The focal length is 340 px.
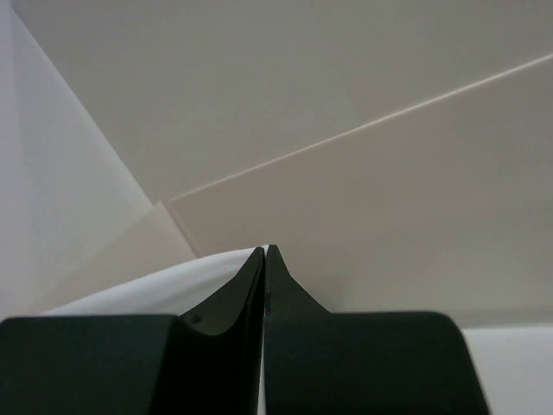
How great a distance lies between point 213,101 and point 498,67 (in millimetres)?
559

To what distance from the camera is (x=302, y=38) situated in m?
0.626

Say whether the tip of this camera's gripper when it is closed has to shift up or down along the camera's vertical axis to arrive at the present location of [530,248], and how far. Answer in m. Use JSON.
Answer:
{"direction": "down", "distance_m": 0.057}

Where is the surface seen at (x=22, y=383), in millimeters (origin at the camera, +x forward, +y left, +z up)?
(30, 23, -16)

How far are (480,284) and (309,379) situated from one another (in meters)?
0.877

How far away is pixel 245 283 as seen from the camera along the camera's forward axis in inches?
4.08

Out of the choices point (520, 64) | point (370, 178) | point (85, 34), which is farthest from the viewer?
point (85, 34)

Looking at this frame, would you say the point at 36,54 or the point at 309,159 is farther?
the point at 36,54

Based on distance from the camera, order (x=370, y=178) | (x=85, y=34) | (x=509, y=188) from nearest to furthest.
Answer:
1. (x=509, y=188)
2. (x=370, y=178)
3. (x=85, y=34)

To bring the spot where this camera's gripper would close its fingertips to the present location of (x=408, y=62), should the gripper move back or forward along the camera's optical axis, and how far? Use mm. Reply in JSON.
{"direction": "forward", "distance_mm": 425}

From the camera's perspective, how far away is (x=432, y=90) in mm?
584

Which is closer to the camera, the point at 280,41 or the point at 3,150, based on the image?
the point at 280,41

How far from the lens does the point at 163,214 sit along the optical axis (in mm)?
1071

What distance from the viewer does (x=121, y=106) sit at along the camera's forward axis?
2.984ft

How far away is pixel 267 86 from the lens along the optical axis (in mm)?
710

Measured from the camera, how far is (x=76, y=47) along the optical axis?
86.1 centimetres

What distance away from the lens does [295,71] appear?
667 mm

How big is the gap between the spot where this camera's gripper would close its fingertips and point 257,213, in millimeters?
780

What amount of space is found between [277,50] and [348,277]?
1.930ft

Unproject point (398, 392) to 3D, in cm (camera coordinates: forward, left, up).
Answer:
(2.9, -1.1, -1.6)

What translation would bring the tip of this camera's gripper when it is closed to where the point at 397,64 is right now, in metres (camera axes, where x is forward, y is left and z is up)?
(0.434, -0.211, 0.272)

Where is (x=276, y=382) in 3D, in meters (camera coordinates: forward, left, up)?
(0.030, 0.000, -0.015)

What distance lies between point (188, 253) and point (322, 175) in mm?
568

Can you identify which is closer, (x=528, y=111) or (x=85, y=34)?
(x=528, y=111)

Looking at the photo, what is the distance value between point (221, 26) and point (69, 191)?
548 millimetres

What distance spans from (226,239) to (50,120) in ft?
1.828

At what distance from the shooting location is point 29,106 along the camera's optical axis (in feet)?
2.670
